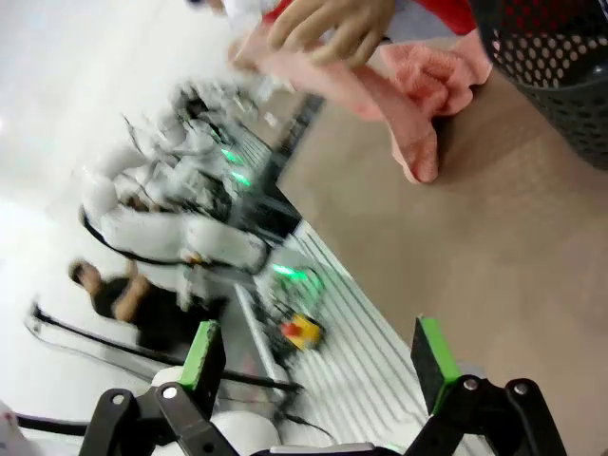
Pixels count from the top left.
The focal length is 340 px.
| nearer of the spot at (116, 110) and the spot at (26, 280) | the spot at (26, 280) |
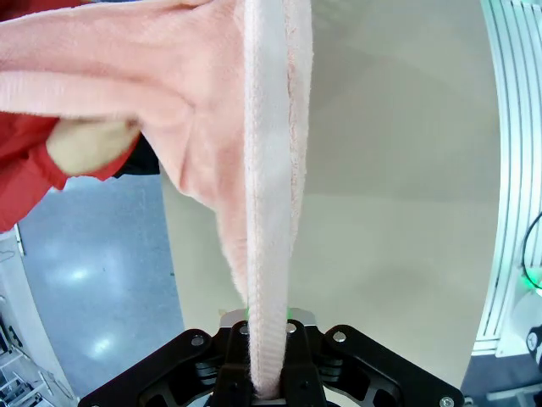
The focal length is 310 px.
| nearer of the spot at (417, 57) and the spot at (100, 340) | the spot at (417, 57) |
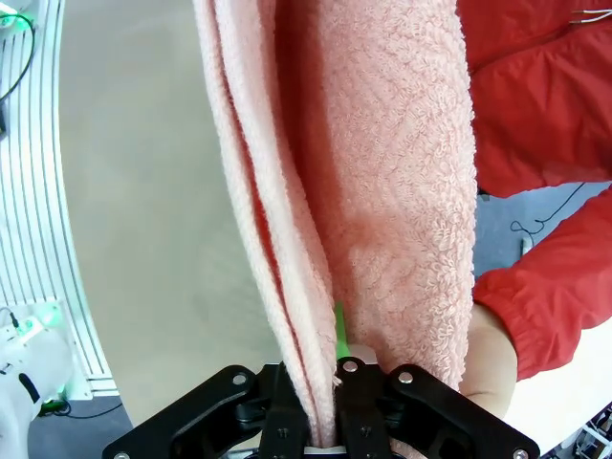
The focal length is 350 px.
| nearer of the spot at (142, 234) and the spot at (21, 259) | the spot at (142, 234) |
